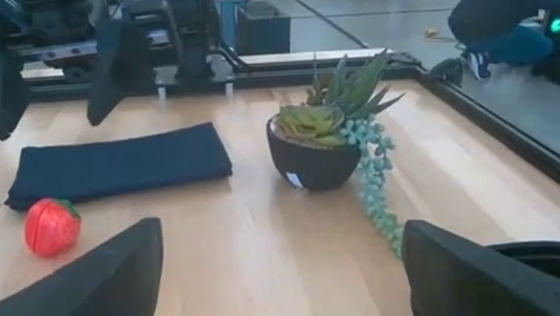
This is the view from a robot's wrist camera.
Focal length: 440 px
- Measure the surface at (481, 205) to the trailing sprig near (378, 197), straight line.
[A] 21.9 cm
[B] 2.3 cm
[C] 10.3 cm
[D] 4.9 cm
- [C]
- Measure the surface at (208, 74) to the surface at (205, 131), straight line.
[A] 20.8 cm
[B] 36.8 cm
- [A]
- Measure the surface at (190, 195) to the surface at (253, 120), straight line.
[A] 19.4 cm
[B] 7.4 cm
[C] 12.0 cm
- [A]
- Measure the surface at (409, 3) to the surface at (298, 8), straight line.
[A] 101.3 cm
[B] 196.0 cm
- [A]
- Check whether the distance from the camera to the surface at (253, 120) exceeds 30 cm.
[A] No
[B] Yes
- [B]
